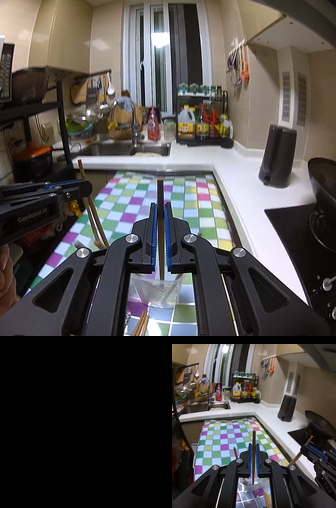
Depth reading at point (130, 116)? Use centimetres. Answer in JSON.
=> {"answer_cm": 110.7}
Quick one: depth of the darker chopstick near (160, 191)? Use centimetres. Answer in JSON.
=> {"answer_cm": 11.4}
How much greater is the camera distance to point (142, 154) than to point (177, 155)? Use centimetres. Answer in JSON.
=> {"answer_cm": 17.2}
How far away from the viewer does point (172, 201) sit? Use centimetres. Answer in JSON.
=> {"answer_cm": 57.6}
